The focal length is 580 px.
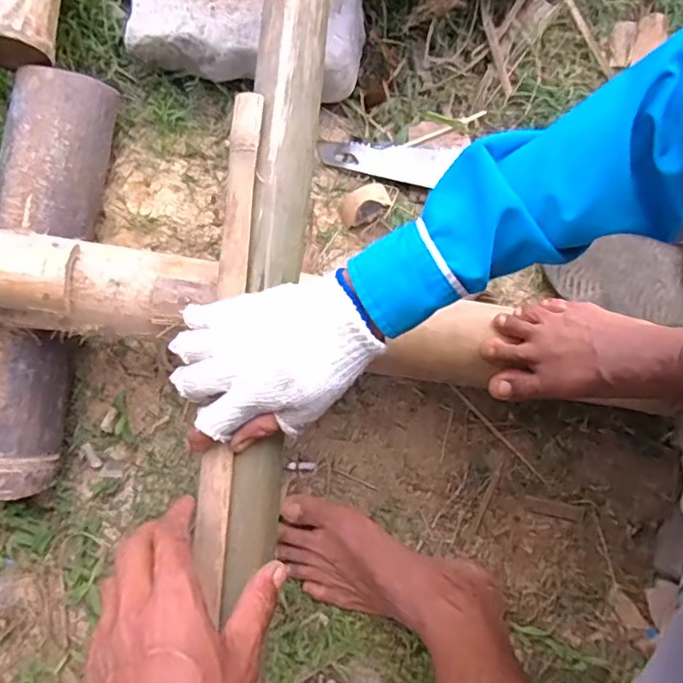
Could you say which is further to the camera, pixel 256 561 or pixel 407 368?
pixel 407 368

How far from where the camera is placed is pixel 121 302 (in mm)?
523

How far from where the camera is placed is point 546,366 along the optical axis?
1.805 feet

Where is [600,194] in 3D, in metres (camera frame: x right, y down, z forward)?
(0.156, -0.089, 0.342)

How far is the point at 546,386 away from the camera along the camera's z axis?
0.552m

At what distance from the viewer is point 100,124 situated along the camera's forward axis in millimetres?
618

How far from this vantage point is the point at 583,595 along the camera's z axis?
659mm

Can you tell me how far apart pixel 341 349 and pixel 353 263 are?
0.061m

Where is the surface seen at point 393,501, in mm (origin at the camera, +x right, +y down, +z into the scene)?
(58, 175, 665)

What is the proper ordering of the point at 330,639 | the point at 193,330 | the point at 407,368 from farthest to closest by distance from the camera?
the point at 330,639 → the point at 407,368 → the point at 193,330

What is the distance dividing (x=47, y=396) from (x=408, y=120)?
20.13 inches

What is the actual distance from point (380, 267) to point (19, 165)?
427 millimetres

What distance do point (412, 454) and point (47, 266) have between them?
421mm

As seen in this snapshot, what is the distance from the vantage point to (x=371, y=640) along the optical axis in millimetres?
651

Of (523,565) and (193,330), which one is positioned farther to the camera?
(523,565)

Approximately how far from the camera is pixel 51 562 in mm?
668

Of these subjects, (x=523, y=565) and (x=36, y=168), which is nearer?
(x=36, y=168)

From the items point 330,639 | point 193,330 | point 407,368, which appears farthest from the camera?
point 330,639

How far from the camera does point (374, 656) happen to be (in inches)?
25.58

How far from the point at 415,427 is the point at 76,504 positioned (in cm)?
38.9

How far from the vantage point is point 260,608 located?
0.371 meters

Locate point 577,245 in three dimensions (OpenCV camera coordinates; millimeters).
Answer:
(152, -63, 371)

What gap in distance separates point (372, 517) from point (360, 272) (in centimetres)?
36.1
